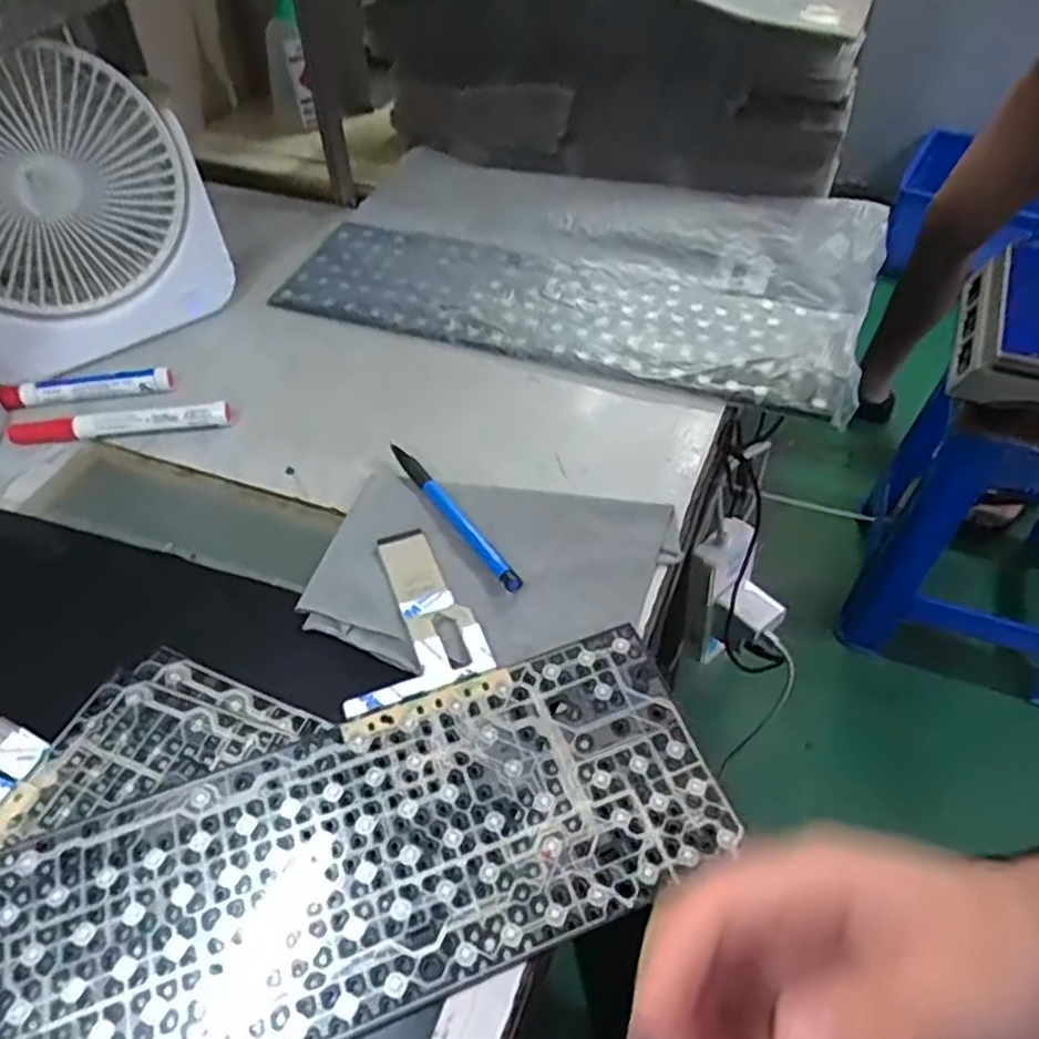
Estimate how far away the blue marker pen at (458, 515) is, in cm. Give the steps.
Opposite edges: (391, 443), (518, 589)
True size across the line of sight: about 11.1 cm
Apparent size = sqrt((518 - 391)^2 + (589 - 443)^2) = 194 px
Focal length: about 790 px
Depth = focal length * true size / apparent size = 790 * 11.1 / 194 = 45.2 cm
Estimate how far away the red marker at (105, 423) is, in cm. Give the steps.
Opposite edges: (7, 434), (231, 413)
True size across the line of sight: about 14.9 cm
Apparent size = sqrt((231 - 7)^2 + (434 - 413)^2) = 225 px
Depth = focal length * true size / apparent size = 790 * 14.9 / 225 = 52.3 cm
